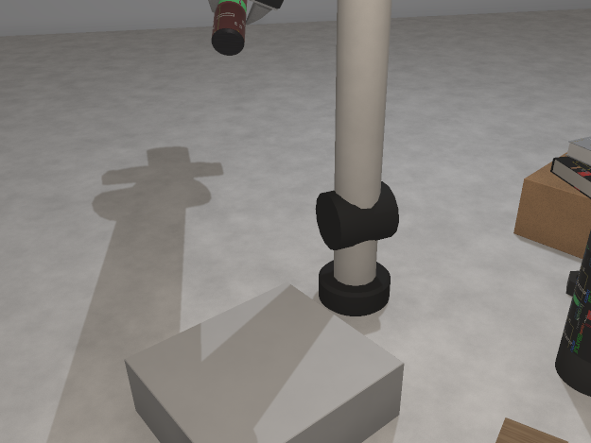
Along the camera's viewing axis, the surface at (572, 347) is 0.561 m out.
The distance from the surface at (221, 145) to the box at pixel (265, 397) is 0.790 m.
The surface at (572, 347) and the surface at (347, 349) are 0.229 m apart.
Going straight from the can at pixel (229, 25) to the surface at (583, 313) covers 0.666 m.
Between the can at pixel (229, 25) and the box at pixel (265, 397), the one lying at greater depth is the can.
From the lens, the surface at (248, 338) is about 0.551 m away.
